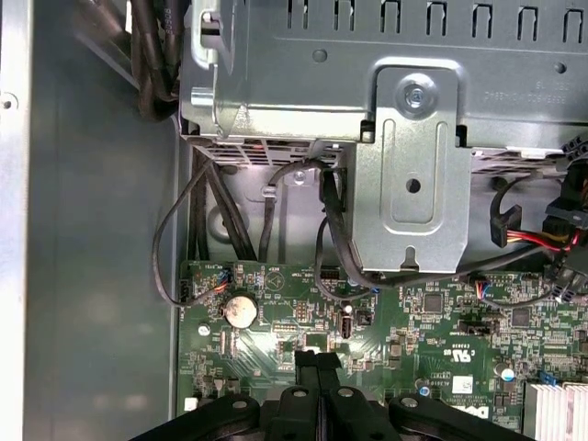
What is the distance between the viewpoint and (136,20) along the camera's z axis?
0.394 ft

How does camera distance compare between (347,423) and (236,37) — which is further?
(236,37)

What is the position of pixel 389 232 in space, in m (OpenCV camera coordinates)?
(0.039, 0.003, 0.149)

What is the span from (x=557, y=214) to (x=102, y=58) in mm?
192

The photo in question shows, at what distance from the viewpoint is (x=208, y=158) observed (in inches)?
8.46

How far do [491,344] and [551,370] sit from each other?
4.4 centimetres

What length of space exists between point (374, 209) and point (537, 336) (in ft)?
0.564

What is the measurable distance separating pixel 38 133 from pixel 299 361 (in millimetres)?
116

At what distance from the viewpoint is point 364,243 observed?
149 mm

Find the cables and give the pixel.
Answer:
[230, 221]

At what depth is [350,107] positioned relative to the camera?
14.9 centimetres

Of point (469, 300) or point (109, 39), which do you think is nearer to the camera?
point (109, 39)

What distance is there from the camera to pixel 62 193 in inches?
4.39

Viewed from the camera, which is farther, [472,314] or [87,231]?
[472,314]

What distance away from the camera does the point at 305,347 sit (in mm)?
233

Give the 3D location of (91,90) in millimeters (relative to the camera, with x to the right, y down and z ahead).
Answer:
(-71, -47, 125)

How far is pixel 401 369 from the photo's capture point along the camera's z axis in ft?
0.769

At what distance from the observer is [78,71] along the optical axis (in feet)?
0.382
